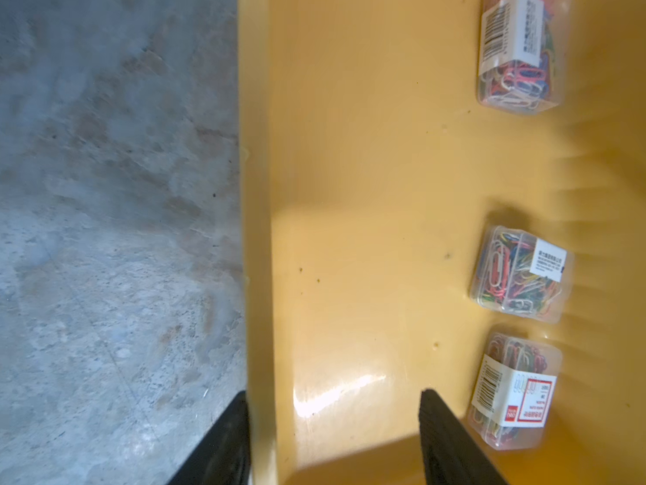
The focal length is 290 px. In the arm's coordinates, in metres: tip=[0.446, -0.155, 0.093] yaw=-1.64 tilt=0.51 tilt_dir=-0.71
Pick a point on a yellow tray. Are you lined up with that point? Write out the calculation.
Yellow tray: pixel (381, 169)
Spot straight below the gripper: (296, 321)
Error right in the image ≈ 0.050 m
Error up in the image ≈ 0.082 m
Image right, in the arm's axes = (cos(yaw), sin(yaw)) = (cos(-1.64), sin(-1.64)) = (-0.069, -0.998)
Image up, in the arm's axes = (-sin(yaw), cos(yaw)) = (0.998, -0.069)
Move = error right × image right + error up × image up = 0.050 × (-0.069, -0.998) + 0.082 × (0.998, -0.069) = (0.078, -0.056) m
Target = tip + move = (0.446, -0.155) + (0.078, -0.056) = (0.524, -0.211) m
Distance to move = √(0.078² + (-0.056)²) = 0.096 m
Lined up (within 0.02 m)? 0.096 ≥ 0.02, so no
